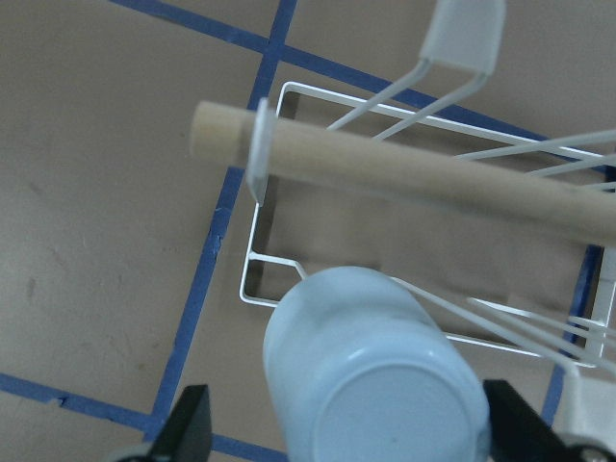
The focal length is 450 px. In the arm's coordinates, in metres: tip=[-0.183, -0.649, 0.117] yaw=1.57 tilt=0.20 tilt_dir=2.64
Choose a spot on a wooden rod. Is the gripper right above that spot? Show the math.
Wooden rod: pixel (318, 156)
Going straight down, the gripper lands at: (342, 392)
Offset right in the image ≈ -0.014 m
Offset up in the image ≈ 0.071 m
Image right, in the arm's axes = (cos(yaw), sin(yaw)) = (cos(1.57), sin(1.57)) = (0.001, 1.000)
Image up, in the arm's axes = (-sin(yaw), cos(yaw)) = (-1.000, 0.001)
Move = offset right × image right + offset up × image up = -0.014 × (0.001, 1.000) + 0.071 × (-1.000, 0.001) = (-0.071, -0.014) m
New position = tip + move = (-0.183, -0.649) + (-0.071, -0.014) = (-0.254, -0.663) m
Distance to move = √((-0.071)² + (-0.014)²) = 0.072 m
Lined up (within 0.02 m)? 0.072 ≥ 0.02, so no
